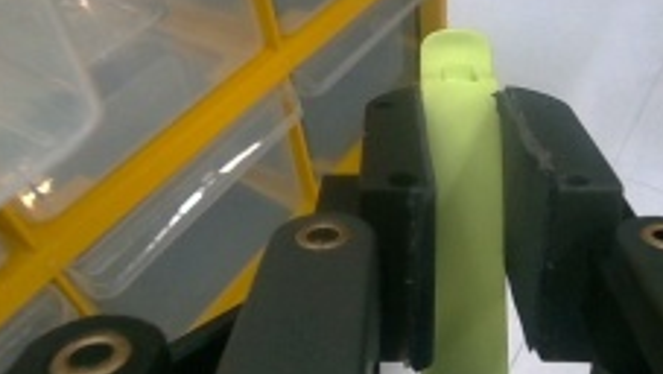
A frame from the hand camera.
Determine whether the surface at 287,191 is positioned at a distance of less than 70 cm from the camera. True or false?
true
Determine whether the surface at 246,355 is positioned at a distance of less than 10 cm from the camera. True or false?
true
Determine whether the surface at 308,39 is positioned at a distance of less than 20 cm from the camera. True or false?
false
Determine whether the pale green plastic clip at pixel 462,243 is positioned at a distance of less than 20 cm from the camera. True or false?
true
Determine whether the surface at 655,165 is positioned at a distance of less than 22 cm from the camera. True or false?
false
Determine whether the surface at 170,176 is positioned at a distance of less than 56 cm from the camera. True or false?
true
